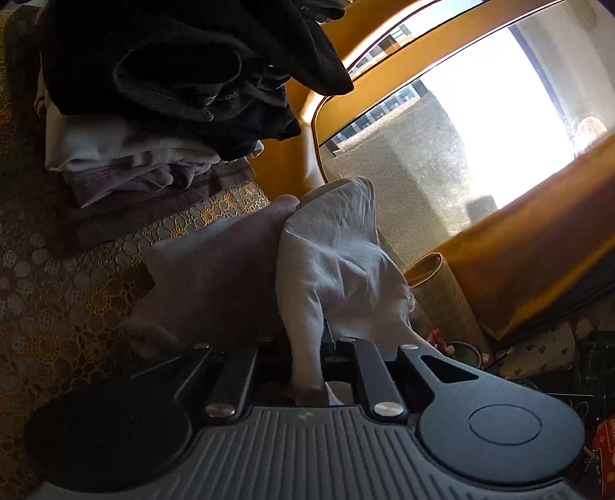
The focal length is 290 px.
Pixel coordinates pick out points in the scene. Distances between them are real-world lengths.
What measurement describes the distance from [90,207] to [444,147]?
1.057 metres

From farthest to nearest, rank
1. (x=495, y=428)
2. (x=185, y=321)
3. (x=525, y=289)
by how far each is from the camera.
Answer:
(x=525, y=289) → (x=185, y=321) → (x=495, y=428)

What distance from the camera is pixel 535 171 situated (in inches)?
30.65

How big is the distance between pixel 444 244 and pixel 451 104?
0.502 m

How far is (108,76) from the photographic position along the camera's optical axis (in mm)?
85

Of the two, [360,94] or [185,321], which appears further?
[360,94]

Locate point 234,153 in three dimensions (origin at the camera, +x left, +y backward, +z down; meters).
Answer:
(0.066, -0.257, -0.098)

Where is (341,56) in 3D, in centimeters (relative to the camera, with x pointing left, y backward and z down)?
(-8.8, -55.4, -46.8)

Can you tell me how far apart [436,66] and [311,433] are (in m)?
1.078

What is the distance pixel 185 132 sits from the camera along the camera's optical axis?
0.698 ft

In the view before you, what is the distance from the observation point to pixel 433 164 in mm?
945

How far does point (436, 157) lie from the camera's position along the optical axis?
0.931m

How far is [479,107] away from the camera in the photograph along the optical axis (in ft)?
2.533

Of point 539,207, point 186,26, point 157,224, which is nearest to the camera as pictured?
point 186,26

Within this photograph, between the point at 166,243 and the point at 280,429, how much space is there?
17.5 centimetres

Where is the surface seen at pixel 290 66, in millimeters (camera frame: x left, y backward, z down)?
(9, -176, -137)

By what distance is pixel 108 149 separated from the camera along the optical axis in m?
0.159

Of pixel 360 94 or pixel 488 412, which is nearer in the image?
pixel 488 412

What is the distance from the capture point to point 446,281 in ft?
2.532

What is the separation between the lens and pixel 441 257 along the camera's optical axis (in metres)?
0.801

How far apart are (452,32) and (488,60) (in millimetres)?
170

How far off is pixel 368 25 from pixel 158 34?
638 mm

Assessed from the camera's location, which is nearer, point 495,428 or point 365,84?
point 495,428
